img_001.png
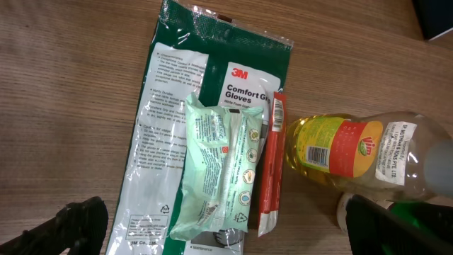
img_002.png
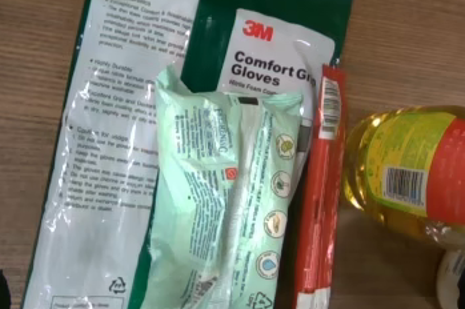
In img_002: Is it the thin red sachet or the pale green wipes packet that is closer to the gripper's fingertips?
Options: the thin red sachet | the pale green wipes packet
the pale green wipes packet
